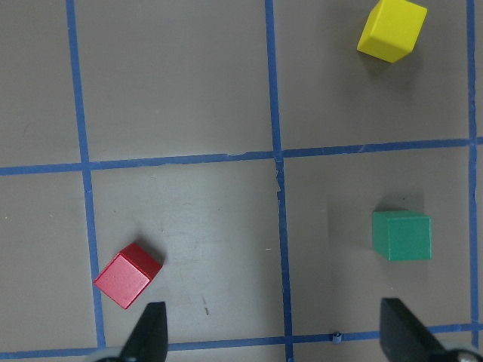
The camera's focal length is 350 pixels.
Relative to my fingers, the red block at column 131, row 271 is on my left.
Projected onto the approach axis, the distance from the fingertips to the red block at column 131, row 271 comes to 0.23 m.
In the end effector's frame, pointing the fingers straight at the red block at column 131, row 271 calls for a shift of 0.14 m to the left and 0.07 m down.
